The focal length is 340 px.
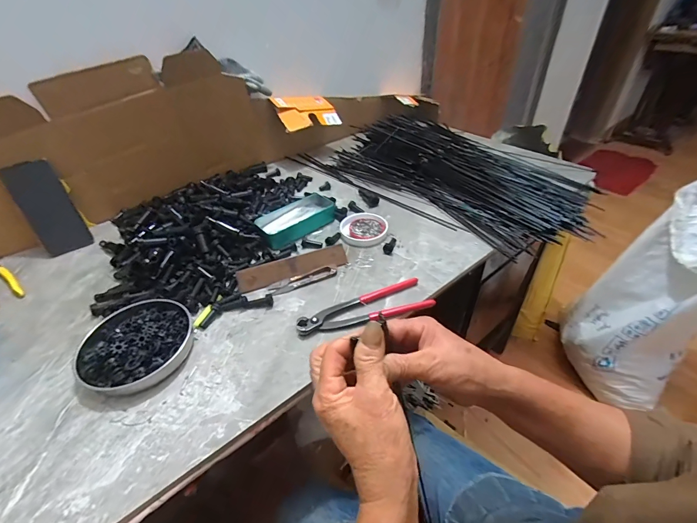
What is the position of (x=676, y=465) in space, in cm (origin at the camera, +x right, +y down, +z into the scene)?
(27.9, 17.3, 28.9)

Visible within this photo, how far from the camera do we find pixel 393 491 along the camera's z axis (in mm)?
230

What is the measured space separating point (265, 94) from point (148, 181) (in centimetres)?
36.6

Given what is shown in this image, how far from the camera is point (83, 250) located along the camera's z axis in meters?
0.660

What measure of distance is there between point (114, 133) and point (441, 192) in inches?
28.34

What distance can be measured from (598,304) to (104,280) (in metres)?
1.461

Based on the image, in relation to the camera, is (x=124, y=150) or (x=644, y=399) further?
(x=644, y=399)

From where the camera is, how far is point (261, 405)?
1.304ft

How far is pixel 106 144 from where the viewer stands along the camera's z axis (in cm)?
74.3

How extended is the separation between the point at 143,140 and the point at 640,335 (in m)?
1.450

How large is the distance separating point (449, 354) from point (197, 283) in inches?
16.32

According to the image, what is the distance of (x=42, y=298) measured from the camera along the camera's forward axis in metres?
0.572

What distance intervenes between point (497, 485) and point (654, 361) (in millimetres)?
1010

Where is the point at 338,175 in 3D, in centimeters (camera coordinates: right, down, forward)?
(-2.6, -21.8, 86.2)

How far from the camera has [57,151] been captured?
682 millimetres

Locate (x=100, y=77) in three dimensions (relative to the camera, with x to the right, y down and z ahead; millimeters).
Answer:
(-453, -336, 620)

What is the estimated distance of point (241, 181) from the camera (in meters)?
0.804

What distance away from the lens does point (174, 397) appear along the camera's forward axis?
16.34 inches

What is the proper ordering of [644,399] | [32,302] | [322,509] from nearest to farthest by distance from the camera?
[322,509]
[32,302]
[644,399]

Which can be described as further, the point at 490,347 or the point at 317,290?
the point at 490,347

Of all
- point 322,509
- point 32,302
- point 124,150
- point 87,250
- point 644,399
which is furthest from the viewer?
point 644,399

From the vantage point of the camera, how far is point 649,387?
3.701ft

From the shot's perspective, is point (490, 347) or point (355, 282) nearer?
point (355, 282)
